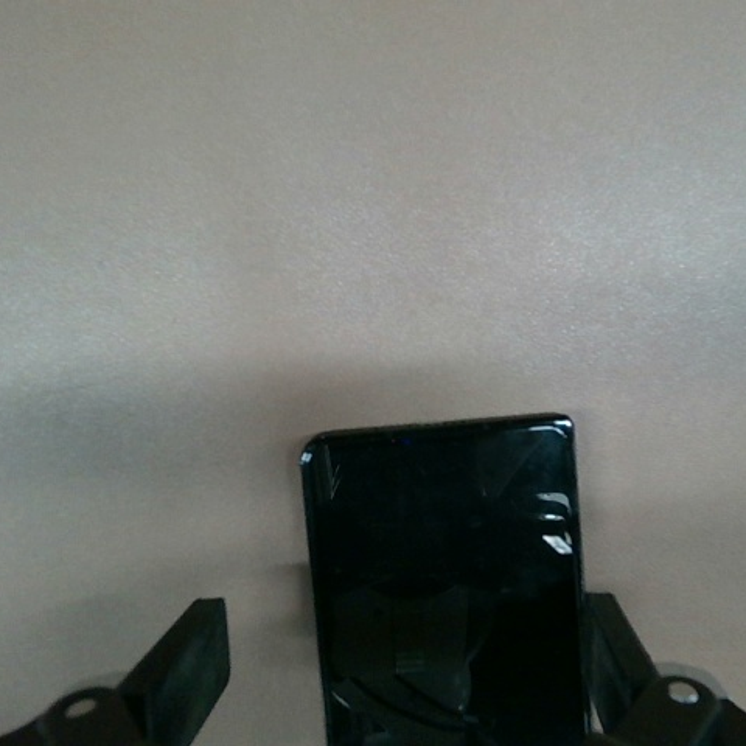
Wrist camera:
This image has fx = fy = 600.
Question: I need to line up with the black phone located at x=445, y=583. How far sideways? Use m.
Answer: 0.010 m right.

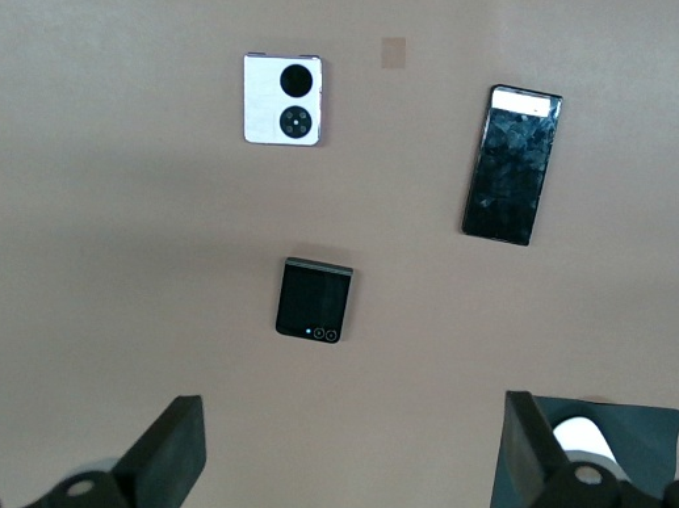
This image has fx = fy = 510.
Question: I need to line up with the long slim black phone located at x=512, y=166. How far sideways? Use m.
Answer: 0.137 m right.

